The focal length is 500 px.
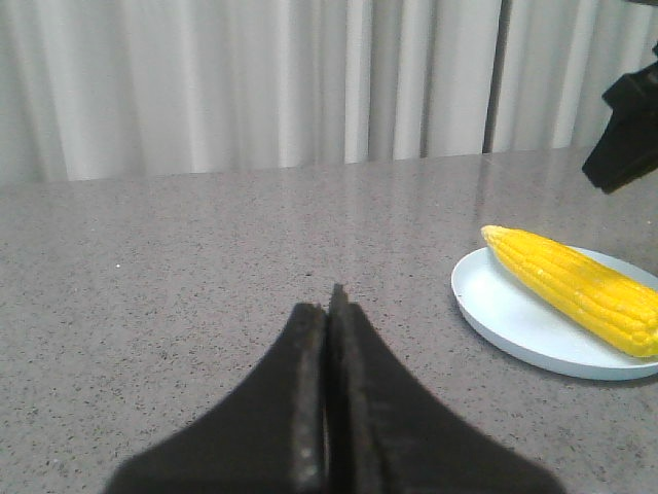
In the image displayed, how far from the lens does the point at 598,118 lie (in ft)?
2.994

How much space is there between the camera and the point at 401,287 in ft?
1.525

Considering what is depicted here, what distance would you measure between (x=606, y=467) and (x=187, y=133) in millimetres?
649

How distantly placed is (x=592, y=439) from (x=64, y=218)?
58.3 cm

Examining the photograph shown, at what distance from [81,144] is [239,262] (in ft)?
1.197

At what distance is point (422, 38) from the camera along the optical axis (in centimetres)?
76.9

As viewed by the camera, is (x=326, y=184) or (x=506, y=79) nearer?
(x=326, y=184)

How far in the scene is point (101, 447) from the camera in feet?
0.991

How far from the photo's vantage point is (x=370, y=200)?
666 mm

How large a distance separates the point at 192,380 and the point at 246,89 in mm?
509

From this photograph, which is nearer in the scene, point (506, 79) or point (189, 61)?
point (189, 61)

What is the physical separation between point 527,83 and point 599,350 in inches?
23.27

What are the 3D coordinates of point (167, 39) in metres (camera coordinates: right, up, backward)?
(-0.223, 0.253, -0.697)

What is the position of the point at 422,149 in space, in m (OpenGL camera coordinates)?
(0.157, 0.127, -0.861)

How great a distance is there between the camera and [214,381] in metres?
0.353

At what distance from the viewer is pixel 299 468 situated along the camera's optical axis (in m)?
0.059

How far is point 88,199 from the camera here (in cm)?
67.1

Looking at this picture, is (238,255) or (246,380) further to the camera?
(238,255)

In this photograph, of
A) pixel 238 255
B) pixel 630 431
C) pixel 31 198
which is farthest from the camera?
pixel 31 198

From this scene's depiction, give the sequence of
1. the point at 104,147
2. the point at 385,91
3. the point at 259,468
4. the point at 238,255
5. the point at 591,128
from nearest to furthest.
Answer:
1. the point at 259,468
2. the point at 238,255
3. the point at 104,147
4. the point at 385,91
5. the point at 591,128

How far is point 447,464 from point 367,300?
1.270 feet

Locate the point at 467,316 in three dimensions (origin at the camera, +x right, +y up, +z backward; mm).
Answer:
(109, -73, -403)

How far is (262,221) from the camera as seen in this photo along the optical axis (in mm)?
604
